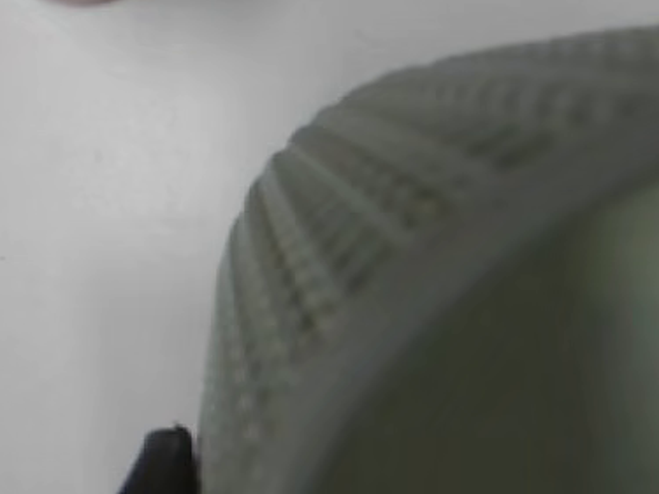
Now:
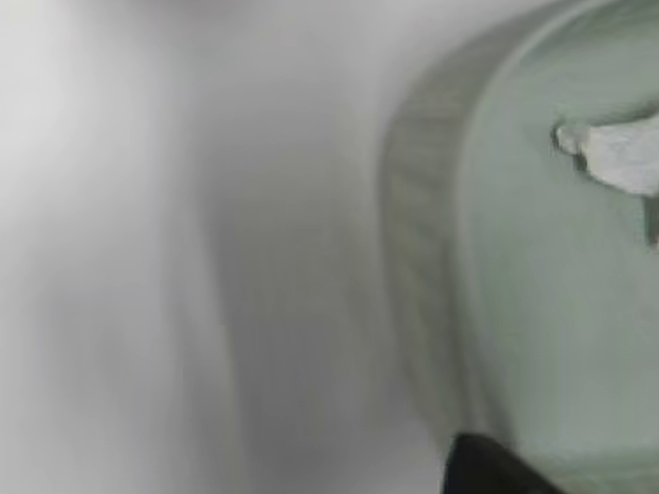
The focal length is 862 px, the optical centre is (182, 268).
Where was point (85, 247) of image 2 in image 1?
[129, 247]
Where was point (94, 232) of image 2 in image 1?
[138, 233]
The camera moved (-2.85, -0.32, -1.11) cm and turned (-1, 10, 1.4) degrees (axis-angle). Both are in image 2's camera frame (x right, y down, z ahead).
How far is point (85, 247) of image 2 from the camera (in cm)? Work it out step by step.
Same point in image 1: (129, 247)
Lens distortion: small
Corrected for the turn = (129, 247) rotated by (1, -10, -1.4) degrees = (-26, 234)
Disparity in x = -26 - 85 = -111 px
Pixels from centre = -26 - 182 = -208 px
Depth = (focal length * move right - pixels from centre * move ahead) / disparity = (862 * (-2.85) - (-208) * (-1.11)) / (-111) = (-2456.7 - 230.88) / (-111) = -2687.58 / (-111) = 24.2 cm
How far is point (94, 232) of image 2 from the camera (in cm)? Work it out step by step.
Same point in image 1: (138, 233)
Lens distortion: small
Corrected for the turn = (138, 233) rotated by (1, -10, -1.4) degrees = (-17, 220)
Disparity in x = -17 - 94 = -111 px
Pixels from centre = -17 - 182 = -199 px
Depth = (focal length * move right - pixels from centre * move ahead) / disparity = (862 * (-2.85) - (-199) * (-1.11)) / (-111) = (-2456.7 - 220.89) / (-111) = -2677.59 / (-111) = 24.1 cm
